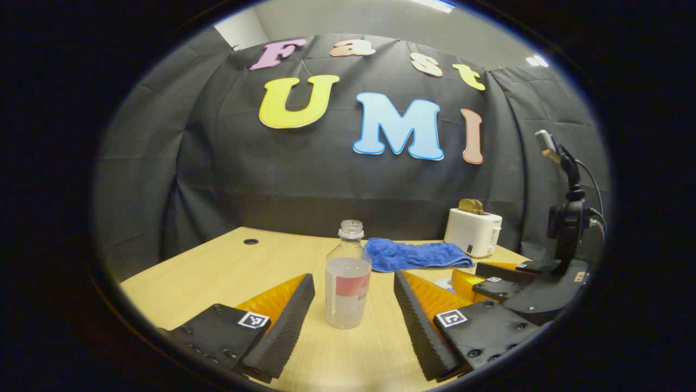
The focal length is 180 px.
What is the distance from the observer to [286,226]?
0.60m

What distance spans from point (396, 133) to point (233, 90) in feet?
2.56

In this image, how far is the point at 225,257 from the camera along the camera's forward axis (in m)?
0.37

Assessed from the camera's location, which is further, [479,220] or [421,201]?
[421,201]

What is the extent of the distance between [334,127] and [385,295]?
22.80 inches

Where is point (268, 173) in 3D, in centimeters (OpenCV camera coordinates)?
(-28.7, -10.3, 57.3)

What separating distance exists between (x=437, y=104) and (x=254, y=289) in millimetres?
901

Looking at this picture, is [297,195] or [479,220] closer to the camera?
[479,220]

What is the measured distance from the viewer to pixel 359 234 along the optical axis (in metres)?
0.19

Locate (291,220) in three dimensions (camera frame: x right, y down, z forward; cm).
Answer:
(-20.6, 8.9, 59.9)

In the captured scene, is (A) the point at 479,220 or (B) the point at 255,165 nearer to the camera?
(A) the point at 479,220

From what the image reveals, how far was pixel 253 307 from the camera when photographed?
7.2 centimetres

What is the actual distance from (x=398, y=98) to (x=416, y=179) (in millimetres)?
364

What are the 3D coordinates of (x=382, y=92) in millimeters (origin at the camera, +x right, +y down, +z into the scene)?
(129, -460, 543)

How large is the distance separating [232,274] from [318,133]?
550 mm

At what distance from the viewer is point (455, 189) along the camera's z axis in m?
0.59

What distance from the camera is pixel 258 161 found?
0.57 m

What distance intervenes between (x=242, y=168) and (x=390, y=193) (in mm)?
561

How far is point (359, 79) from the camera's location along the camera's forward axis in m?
0.54

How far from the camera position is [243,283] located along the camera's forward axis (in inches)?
11.07

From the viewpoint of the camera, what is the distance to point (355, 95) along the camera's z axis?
545mm
